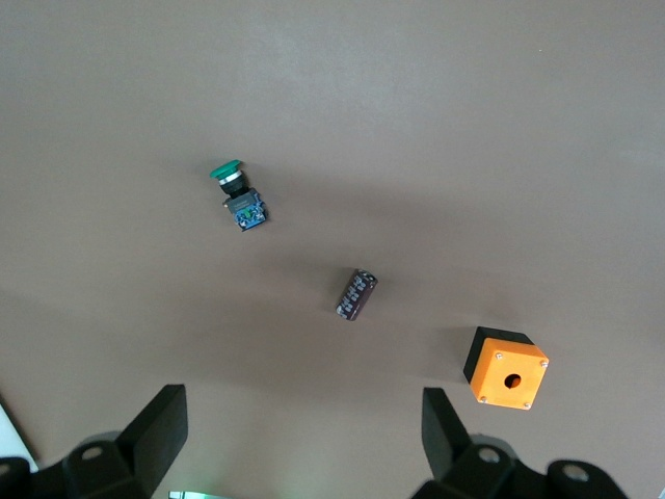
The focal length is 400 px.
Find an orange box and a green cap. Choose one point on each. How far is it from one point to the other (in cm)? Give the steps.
Orange box: at (506, 366), depth ≈ 49.5 cm
Green cap: at (230, 168), depth ≈ 45.4 cm
Offset in the image plane ≈ 40.6 cm
Depth offset = 49.5 - 45.4 = 4.1 cm
Straight-line distance = √(offset in the image plane² + depth offset²) = √(40.6² + 4.1²) = 40.8 cm
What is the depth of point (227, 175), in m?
0.456
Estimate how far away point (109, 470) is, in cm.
10.3
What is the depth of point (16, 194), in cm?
49.2
